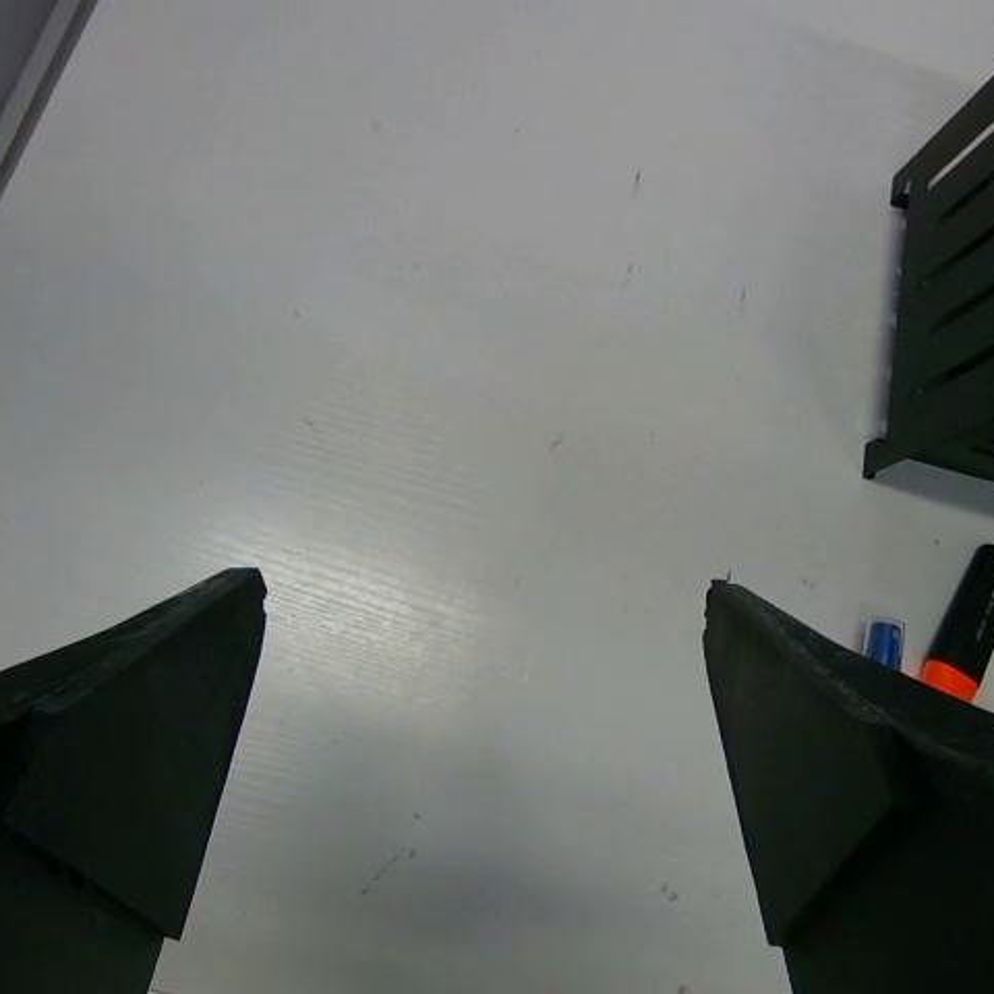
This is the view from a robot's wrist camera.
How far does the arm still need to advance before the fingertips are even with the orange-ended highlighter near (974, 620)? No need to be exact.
13 centimeters

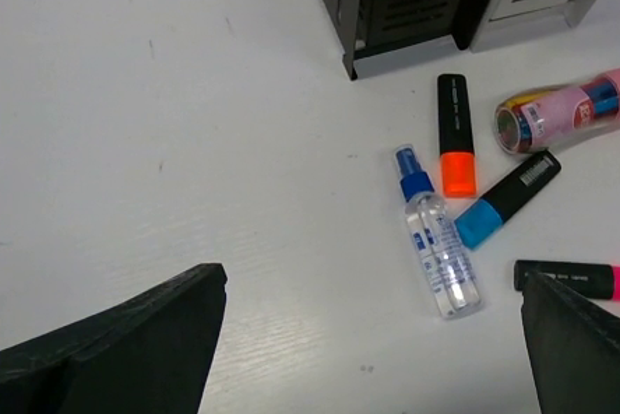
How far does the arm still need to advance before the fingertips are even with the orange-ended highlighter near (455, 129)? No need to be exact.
25 centimeters

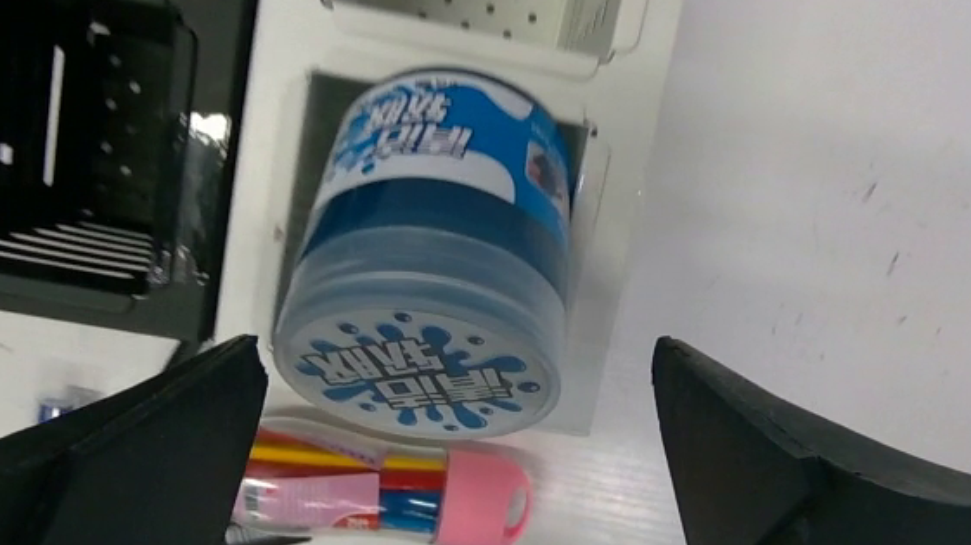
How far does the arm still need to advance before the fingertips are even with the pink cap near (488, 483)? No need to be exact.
4 centimeters

